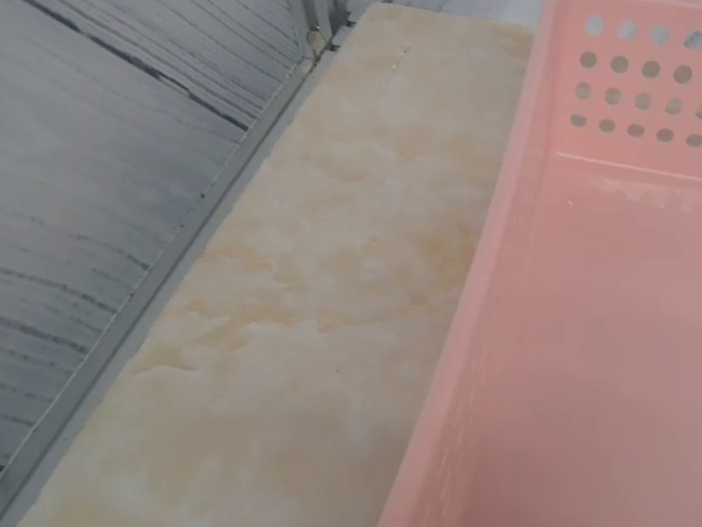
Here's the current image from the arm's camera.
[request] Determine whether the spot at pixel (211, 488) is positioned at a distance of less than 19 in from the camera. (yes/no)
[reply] yes
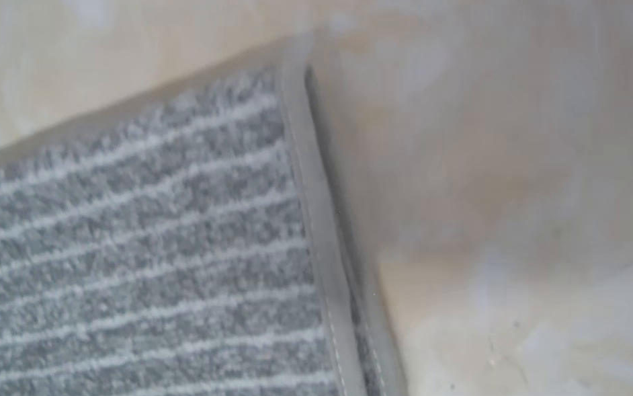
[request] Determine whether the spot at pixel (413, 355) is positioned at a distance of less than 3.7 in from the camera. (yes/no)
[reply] no
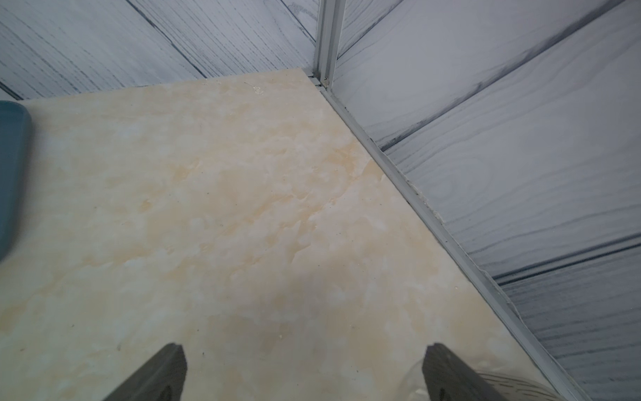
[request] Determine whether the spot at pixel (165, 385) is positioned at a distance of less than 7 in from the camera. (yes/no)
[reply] yes
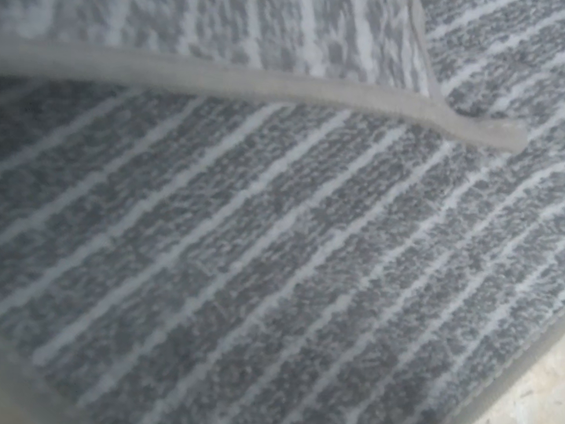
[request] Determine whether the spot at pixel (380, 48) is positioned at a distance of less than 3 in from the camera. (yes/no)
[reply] no
